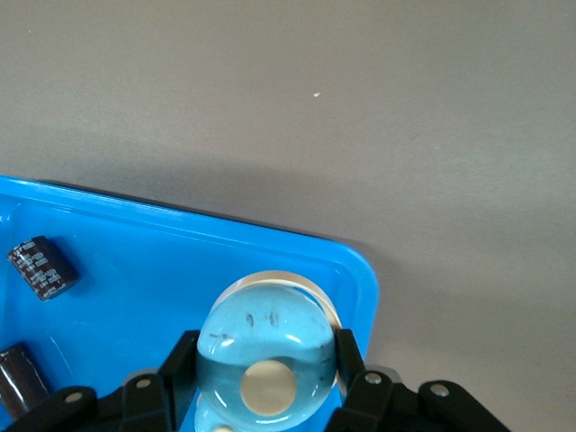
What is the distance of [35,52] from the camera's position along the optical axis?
280mm

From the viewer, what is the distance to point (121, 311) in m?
0.29

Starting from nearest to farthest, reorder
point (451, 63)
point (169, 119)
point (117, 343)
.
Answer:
point (451, 63)
point (169, 119)
point (117, 343)

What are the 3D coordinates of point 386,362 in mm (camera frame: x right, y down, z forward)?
(77, 116, 278)

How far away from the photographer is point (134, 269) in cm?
28.9

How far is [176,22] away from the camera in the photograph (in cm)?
26.4

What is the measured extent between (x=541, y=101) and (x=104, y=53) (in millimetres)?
329

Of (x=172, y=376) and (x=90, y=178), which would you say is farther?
(x=90, y=178)

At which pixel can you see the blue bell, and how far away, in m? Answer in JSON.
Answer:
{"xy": [266, 355], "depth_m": 0.123}

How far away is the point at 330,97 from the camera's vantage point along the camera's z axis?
0.26 metres

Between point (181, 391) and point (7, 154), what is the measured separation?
0.28 metres

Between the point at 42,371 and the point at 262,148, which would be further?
the point at 42,371

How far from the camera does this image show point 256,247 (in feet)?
0.90

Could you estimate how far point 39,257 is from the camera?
271mm

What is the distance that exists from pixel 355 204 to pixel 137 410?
204 mm

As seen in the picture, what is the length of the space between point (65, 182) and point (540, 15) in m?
0.38

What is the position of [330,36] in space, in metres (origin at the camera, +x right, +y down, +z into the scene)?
(0.030, -0.133, 0.254)

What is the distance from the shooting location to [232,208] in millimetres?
276
